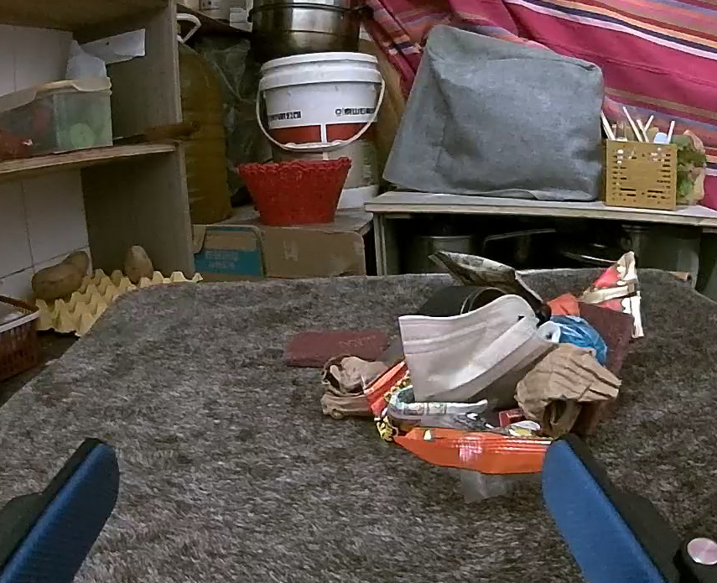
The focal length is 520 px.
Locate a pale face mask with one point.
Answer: (x=465, y=346)
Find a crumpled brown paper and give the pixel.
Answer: (x=568, y=388)
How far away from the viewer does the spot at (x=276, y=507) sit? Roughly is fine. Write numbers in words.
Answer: Twenty-six centimetres
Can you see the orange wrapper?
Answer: Yes
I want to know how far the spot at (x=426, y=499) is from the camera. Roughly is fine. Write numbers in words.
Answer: Twenty-six centimetres
